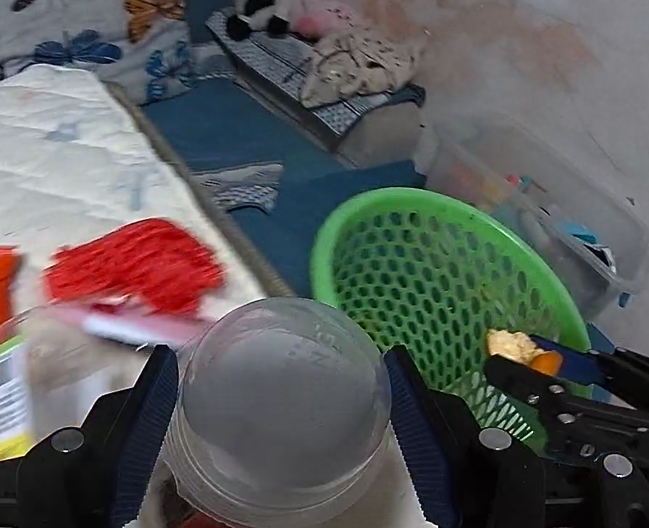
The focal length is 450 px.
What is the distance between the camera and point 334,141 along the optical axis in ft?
3.39

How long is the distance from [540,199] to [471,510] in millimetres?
933

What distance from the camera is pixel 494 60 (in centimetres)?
88.6

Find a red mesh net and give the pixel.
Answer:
(140, 267)

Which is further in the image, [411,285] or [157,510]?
[411,285]

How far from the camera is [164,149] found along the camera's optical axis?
403 mm

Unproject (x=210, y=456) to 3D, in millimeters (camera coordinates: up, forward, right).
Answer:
(-51, 108, -29)

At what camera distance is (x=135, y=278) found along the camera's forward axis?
0.23 metres

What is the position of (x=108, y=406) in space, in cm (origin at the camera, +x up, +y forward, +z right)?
(-3.1, 8.3, -4.5)

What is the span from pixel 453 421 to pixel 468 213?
0.38 meters

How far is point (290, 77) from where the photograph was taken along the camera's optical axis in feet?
3.50

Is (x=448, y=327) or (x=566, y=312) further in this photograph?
(x=448, y=327)

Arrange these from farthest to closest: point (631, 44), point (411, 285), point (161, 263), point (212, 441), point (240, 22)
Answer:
1. point (240, 22)
2. point (631, 44)
3. point (411, 285)
4. point (161, 263)
5. point (212, 441)

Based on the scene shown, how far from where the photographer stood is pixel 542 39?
78.0cm

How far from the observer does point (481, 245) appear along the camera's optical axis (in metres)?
0.45

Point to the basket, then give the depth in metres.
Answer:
(409, 271), 0.480 metres

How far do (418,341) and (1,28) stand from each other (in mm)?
1074

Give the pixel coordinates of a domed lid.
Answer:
[278, 401]

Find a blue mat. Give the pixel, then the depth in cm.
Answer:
[235, 132], 104.4 cm

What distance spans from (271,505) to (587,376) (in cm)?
21.1

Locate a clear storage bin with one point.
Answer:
(554,212)

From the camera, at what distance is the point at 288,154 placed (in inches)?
39.99
